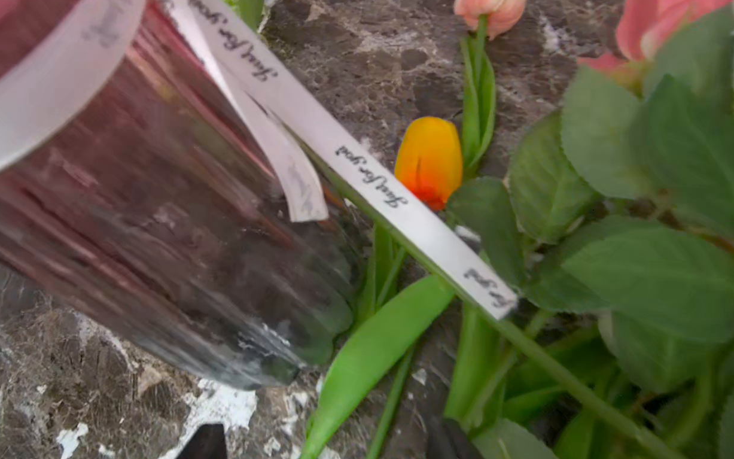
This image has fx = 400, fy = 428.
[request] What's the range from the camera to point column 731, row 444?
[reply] 144 mm
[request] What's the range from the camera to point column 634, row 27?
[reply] 208 mm
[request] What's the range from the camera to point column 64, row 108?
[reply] 57 mm
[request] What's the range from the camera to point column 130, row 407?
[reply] 201 mm
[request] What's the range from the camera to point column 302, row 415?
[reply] 191 mm
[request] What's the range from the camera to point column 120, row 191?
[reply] 79 mm
